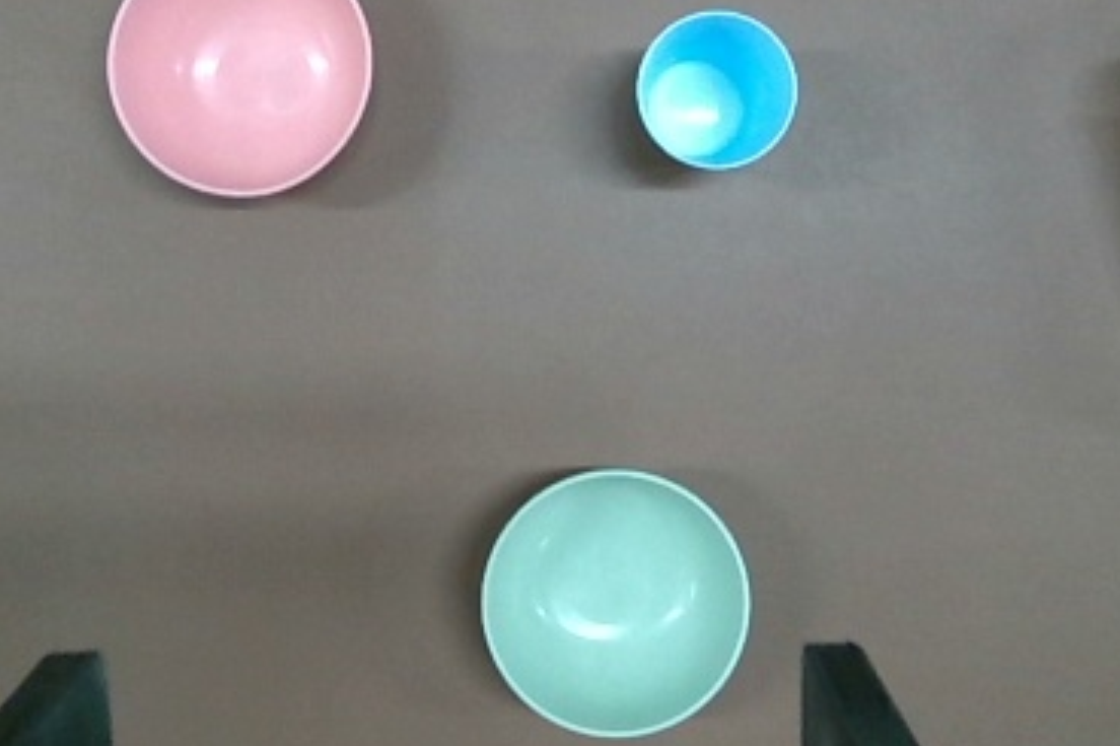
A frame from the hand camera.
**Question:** What's the actual width across the blue bowl at [716, 74], in cm? Tell me briefly.
**Answer:** About 8.0 cm.

**Question:** Can I get the width of the mint-green bowl at [613, 580], in cm? Tell me briefly.
**Answer:** About 13.9 cm across.

**Question:** Determine the distance from the mint-green bowl at [613, 580] to the blue bowl at [716, 74]. (in cm) Tell me briefly.
**Answer:** Just about 27.5 cm.

**Question:** Camera-to-blue bowl at [716, 74] range, in cm? Tell me briefly.
**Answer:** Roughly 62.4 cm.

